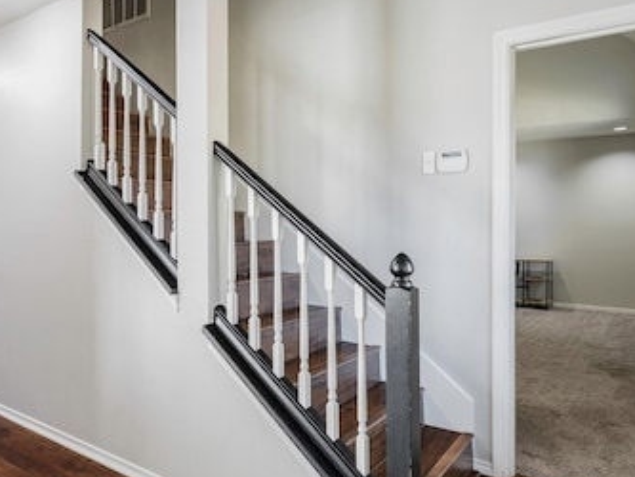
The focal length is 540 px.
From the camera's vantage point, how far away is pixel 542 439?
117 inches

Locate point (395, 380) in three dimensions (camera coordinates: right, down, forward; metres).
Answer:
(0.24, 0.45, 1.72)

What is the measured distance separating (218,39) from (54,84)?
131 cm

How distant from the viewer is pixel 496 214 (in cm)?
250

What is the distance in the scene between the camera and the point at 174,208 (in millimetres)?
2310

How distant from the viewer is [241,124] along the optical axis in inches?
136

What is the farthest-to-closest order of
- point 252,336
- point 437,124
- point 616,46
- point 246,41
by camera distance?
point 616,46 > point 246,41 > point 437,124 > point 252,336

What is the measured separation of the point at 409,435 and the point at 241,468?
0.75 m

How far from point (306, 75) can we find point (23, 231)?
1899 mm

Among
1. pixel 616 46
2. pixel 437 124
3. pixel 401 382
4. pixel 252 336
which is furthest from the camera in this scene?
pixel 616 46

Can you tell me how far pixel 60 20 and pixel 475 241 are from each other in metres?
2.50

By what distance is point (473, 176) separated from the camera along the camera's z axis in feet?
8.45

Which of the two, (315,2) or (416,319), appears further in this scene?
(315,2)

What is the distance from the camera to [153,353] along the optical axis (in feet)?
7.83

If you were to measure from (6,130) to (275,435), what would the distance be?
258 centimetres

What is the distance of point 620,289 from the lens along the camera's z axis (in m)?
7.18

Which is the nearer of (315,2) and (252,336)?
(252,336)

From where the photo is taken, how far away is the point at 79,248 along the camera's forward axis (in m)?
2.76

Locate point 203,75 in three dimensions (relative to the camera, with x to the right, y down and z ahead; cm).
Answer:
(-47, -66, 215)

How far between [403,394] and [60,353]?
2033 mm

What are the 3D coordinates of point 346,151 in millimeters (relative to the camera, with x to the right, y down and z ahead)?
(152, -481, 2983)

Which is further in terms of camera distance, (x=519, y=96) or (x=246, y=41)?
(x=519, y=96)

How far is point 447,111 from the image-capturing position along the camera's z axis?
8.68 ft
